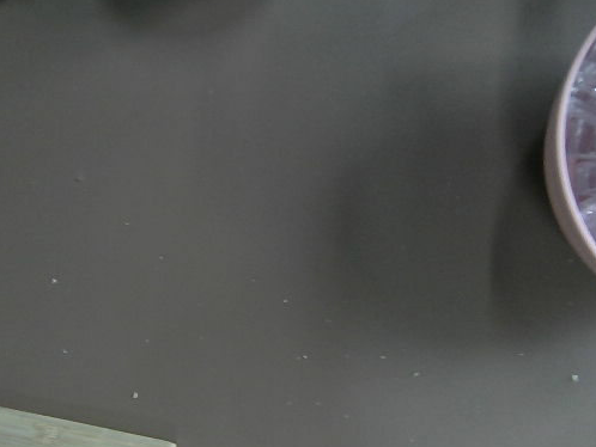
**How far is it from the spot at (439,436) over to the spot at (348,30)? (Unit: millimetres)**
280mm

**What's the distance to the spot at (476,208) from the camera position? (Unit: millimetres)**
373mm

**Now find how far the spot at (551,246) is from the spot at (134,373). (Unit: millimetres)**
293mm

